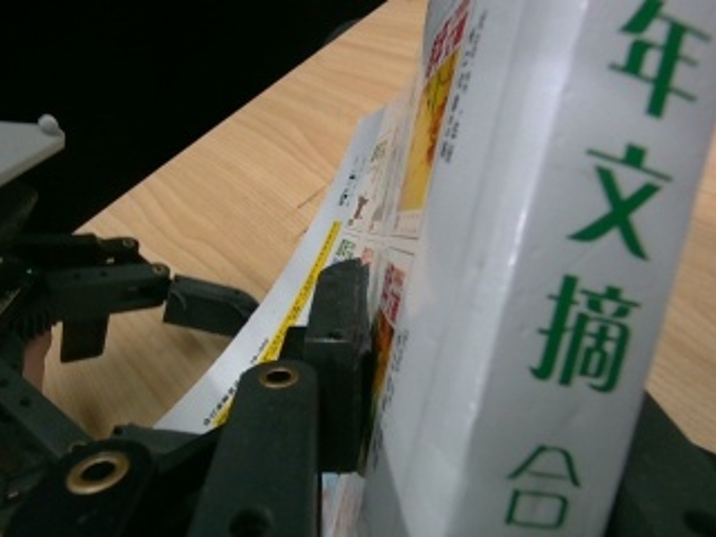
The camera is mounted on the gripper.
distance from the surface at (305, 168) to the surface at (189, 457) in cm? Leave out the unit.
27.0
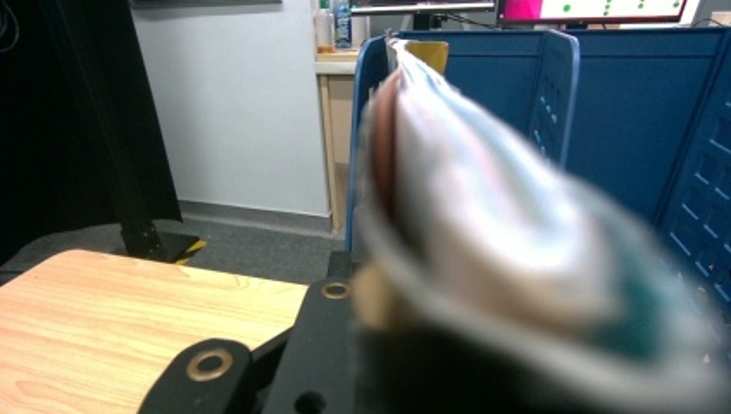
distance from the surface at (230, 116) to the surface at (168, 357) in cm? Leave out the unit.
132.5
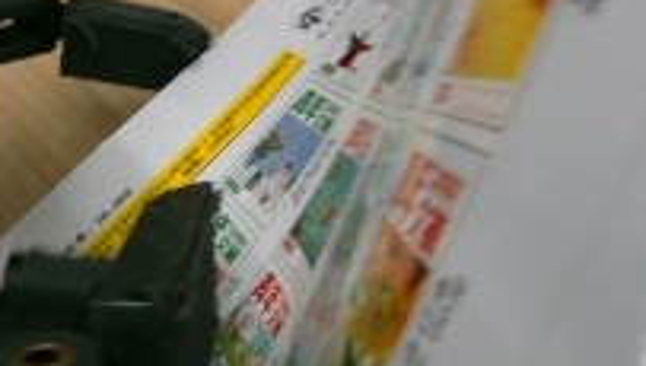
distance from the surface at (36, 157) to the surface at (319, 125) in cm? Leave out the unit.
11.4
